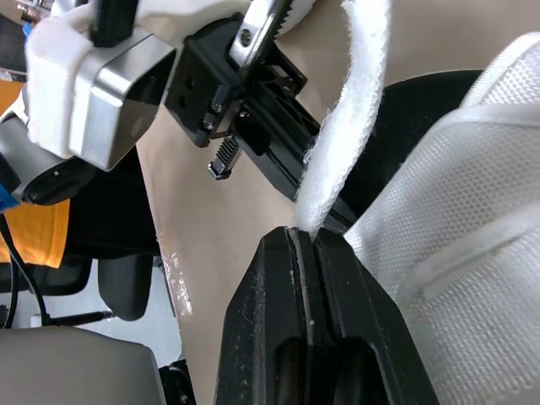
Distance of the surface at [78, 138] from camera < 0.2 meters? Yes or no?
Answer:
yes
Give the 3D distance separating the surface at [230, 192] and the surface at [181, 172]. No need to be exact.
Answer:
8 centimeters
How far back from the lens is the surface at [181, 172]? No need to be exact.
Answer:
33 centimeters
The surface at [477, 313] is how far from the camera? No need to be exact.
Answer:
7 centimeters
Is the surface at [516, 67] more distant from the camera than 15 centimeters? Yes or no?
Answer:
no
